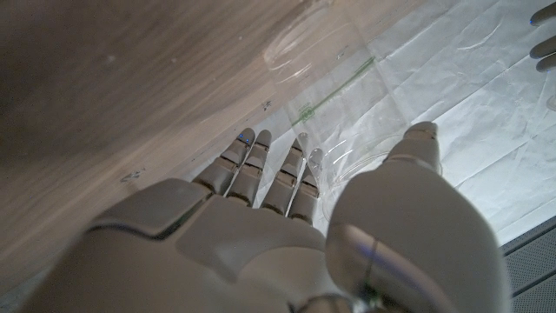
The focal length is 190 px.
If I'm looking through this camera, how far away is the surface at x=138, y=113? Answer in a sentence.
From the lens, the surface at x=138, y=113 is about 100 mm away.
distance from camera to the surface at x=400, y=36? Answer in a sentence.
The camera is separated from the surface at x=400, y=36 by 608 mm.
How much distance separates the camera from the surface at x=415, y=27? Answer in a sentence.
The distance between the camera and the surface at x=415, y=27 comes out to 603 mm.
Checking: how far is the surface at x=458, y=146 from my camera right now? Answer in a sentence.
The z-distance from the camera to the surface at x=458, y=146 is 657 mm.
is the surface at x=114, y=13 nearer to camera compared to the surface at x=441, y=56
yes
